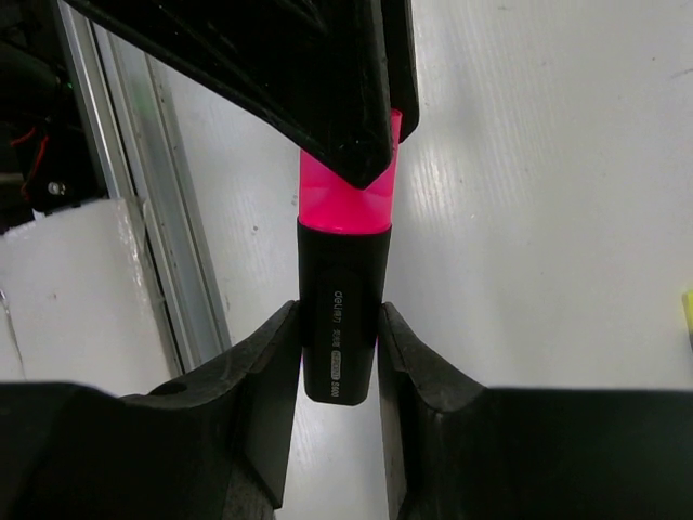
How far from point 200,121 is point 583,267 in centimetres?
32.3

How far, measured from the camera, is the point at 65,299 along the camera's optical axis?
1.229 ft

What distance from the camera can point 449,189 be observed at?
32.5 centimetres

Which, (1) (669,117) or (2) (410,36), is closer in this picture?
(2) (410,36)

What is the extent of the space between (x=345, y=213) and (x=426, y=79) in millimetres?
242

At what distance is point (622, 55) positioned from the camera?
301 mm

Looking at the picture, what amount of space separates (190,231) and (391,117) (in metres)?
0.300

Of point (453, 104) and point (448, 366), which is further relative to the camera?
point (453, 104)

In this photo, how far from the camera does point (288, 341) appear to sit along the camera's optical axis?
0.105 m

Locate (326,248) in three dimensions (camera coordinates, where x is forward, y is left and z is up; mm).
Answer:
(125, 9, 2)

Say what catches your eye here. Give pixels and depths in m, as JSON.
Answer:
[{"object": "pink cap", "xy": [344, 195], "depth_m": 0.118}]

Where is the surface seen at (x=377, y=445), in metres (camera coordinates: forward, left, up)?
(0.349, -0.017, -0.156)

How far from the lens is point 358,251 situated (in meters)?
0.126

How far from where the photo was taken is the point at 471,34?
0.314 metres

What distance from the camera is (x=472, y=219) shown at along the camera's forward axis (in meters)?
0.324

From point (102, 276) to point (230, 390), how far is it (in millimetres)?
356

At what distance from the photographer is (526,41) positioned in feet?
1.014

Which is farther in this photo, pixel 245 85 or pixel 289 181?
pixel 289 181
